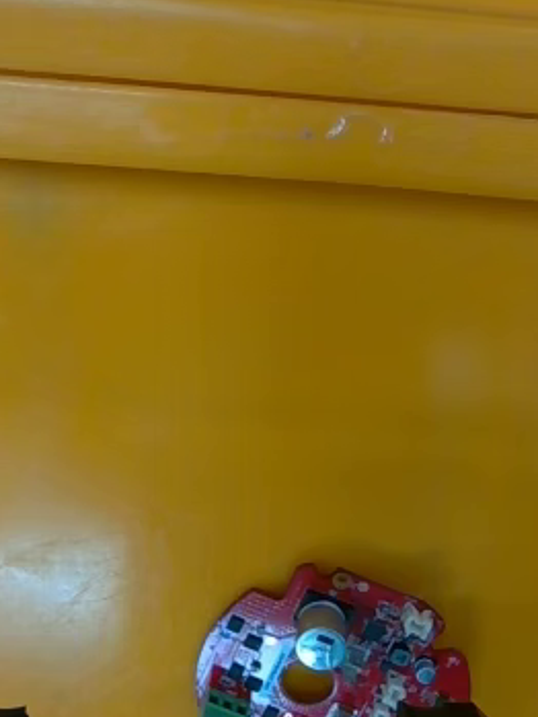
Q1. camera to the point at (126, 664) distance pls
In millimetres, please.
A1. 279 mm

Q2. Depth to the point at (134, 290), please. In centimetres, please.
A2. 22.7 cm

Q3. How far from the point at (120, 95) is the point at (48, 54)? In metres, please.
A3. 0.015 m

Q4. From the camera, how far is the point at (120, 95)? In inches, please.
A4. 5.8 in

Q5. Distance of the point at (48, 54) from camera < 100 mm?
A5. No

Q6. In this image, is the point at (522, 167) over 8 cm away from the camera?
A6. Yes

